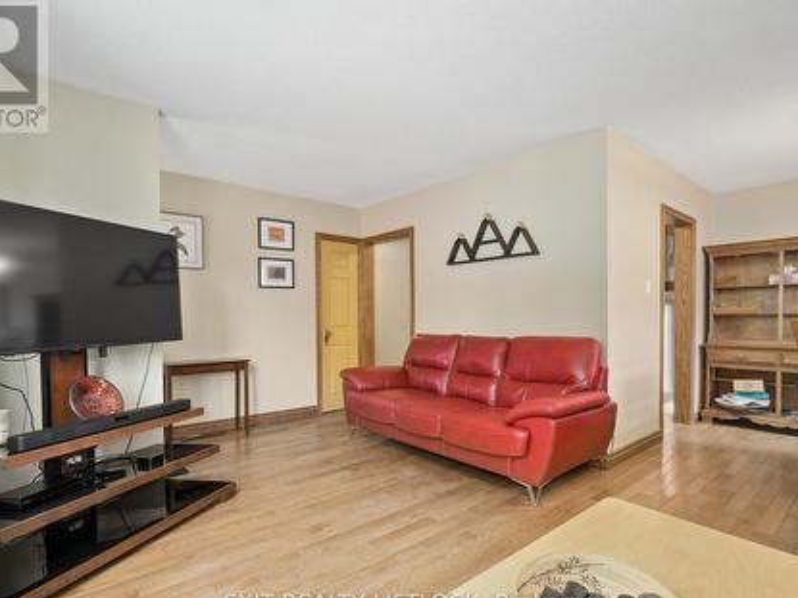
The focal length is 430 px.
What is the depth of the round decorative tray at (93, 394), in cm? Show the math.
Opposite edges: (68, 396), (123, 396)
True size ≈ 27.6 cm
Size in pixels = 123 - 68 = 55 px
Distance = focal length * true size / size in pixels = 430 * 27.6 / 55 = 215.8 cm
